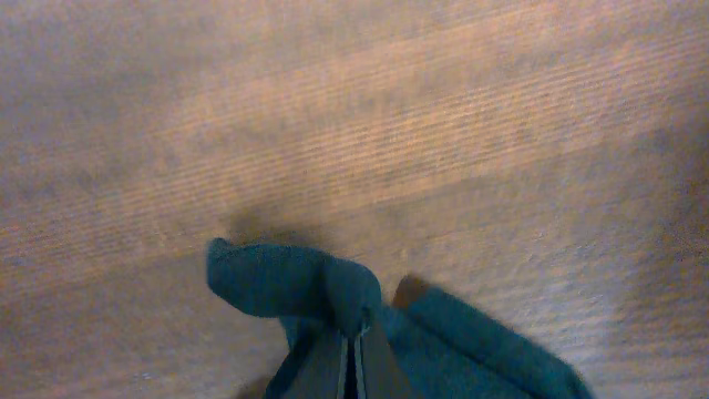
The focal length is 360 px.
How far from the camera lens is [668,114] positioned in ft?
0.411

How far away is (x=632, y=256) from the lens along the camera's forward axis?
11.7cm

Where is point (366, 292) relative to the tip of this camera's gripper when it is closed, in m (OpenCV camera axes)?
(0.004, -0.004, 0.020)

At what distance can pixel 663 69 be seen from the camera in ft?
0.422

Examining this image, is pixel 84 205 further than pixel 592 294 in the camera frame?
Yes

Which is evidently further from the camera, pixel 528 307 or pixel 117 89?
pixel 117 89

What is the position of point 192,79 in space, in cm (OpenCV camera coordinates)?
(-6.6, -4.9, 14.5)

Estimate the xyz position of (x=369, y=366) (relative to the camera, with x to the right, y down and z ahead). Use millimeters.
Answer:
(2, 30, 64)

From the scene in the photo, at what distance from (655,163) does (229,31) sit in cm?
16.7

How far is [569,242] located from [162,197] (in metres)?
0.147

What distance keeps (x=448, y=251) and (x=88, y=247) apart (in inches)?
5.26

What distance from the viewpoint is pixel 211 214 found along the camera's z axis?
0.437 feet

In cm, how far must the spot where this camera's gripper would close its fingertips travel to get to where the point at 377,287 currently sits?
2.7

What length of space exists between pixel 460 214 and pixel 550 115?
4.9 cm

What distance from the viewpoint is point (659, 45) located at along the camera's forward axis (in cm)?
13.1

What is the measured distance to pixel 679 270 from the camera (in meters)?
0.115

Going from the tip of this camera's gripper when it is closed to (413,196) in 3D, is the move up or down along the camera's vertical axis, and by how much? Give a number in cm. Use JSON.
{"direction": "up", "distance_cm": 3.5}

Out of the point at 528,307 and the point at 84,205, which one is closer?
the point at 528,307

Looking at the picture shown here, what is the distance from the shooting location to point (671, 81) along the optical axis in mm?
128

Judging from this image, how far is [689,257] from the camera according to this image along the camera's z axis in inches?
4.54

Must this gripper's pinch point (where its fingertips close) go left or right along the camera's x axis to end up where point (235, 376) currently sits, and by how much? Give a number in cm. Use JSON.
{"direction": "left", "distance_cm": 4.0}

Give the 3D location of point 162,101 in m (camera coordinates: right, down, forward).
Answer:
(-0.078, -0.040, 0.145)

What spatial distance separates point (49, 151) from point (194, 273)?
8.3 cm

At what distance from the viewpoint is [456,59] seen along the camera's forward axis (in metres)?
0.137
